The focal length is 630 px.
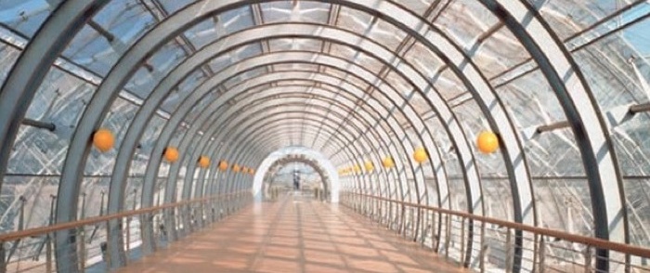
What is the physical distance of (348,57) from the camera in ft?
50.5

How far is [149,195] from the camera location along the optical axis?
45.8 feet

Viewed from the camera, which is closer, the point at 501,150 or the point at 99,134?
the point at 99,134

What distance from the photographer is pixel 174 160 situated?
13.9 metres

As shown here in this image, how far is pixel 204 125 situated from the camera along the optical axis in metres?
18.9

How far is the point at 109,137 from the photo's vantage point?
930 centimetres

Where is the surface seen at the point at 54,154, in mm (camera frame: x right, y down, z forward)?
(-5077, 340, 11797)

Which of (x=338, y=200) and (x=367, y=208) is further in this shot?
(x=338, y=200)

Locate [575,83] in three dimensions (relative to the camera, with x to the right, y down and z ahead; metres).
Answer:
(3.24, -0.69, 8.13)

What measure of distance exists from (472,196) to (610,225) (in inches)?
199

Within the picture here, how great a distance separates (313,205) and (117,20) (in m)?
27.4

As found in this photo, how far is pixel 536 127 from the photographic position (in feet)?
37.4

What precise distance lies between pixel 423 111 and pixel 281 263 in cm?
982

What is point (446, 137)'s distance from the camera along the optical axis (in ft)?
65.3

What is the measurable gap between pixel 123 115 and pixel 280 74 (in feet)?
14.6

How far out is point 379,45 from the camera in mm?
13070

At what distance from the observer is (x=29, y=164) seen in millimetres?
11305

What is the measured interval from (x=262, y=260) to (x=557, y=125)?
534cm

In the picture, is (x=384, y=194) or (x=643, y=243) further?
(x=384, y=194)

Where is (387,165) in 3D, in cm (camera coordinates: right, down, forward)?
(189, 88, 1900)

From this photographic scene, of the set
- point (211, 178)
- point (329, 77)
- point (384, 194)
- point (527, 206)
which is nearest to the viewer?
point (527, 206)

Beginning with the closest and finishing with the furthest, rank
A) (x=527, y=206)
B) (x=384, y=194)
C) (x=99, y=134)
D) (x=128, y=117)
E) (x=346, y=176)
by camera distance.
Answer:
(x=99, y=134) < (x=527, y=206) < (x=128, y=117) < (x=384, y=194) < (x=346, y=176)

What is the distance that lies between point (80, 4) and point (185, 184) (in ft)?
40.2
